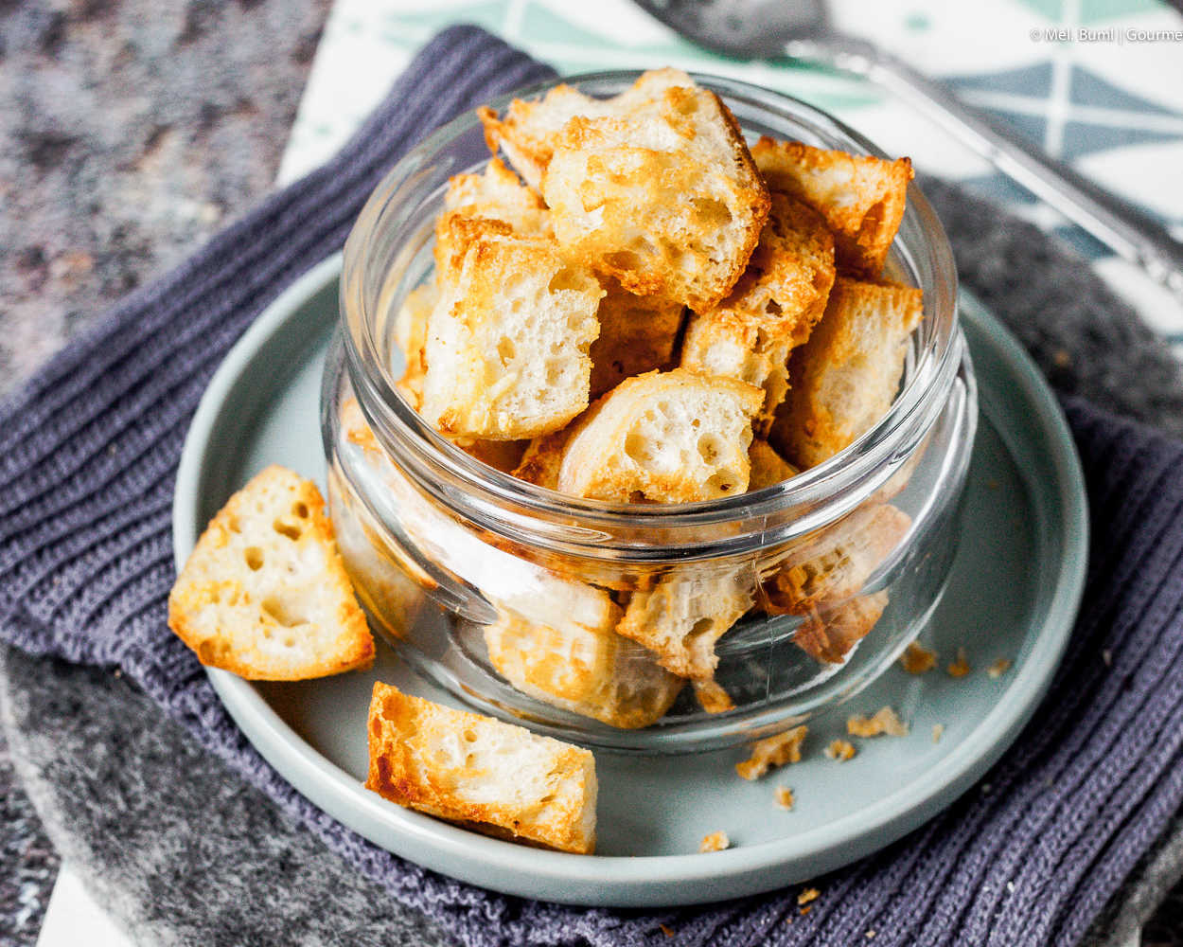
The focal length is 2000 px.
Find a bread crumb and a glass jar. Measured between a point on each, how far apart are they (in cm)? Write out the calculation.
Bread crumb: at (772, 753), depth ≈ 33.4 cm
Glass jar: at (639, 564), depth ≈ 30.1 cm
Difference across the image ≈ 4.0 cm
Depth difference = 33.4 − 30.1 = 3.3 cm
Total distance = √(difference across the image² + depth difference²) = √(4.0² + 3.3²) = 5.2 cm
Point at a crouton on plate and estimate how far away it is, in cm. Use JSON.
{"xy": [482, 772], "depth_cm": 31.6}
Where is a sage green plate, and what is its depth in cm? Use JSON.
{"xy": [684, 791], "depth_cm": 33.1}
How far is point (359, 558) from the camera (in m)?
0.347
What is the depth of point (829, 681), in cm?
33.6
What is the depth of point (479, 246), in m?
0.302
